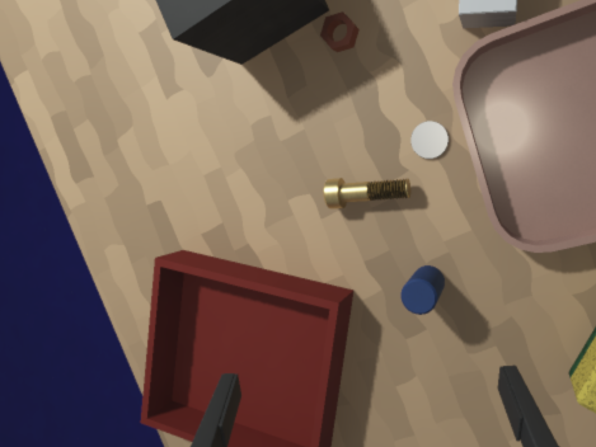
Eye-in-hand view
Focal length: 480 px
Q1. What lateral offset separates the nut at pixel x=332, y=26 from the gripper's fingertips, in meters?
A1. 0.016 meters to the left

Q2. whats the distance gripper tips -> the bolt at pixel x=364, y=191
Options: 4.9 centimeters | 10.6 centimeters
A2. 10.6 centimeters

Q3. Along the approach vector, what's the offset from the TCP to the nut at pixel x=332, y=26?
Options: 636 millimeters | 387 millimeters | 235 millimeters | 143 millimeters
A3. 143 millimeters

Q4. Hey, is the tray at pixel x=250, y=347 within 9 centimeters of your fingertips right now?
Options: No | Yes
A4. No

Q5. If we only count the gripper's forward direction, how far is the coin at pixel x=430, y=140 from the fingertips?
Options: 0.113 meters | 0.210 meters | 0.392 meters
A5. 0.113 meters

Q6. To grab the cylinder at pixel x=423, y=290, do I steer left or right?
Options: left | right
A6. right

